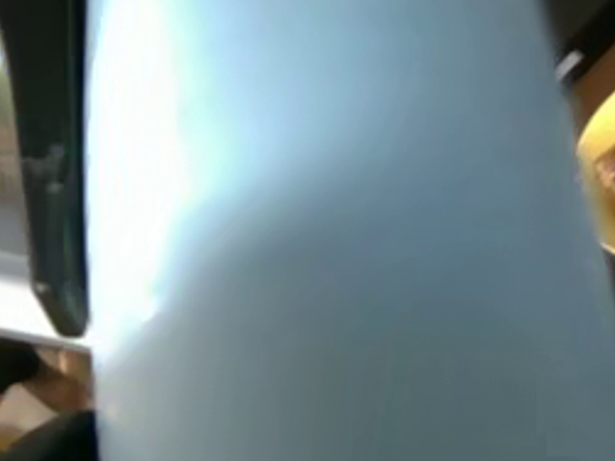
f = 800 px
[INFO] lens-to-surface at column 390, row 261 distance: 7.7 centimeters
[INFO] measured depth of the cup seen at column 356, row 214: 7.9 centimeters
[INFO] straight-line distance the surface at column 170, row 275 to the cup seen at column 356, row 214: 2.0 centimeters
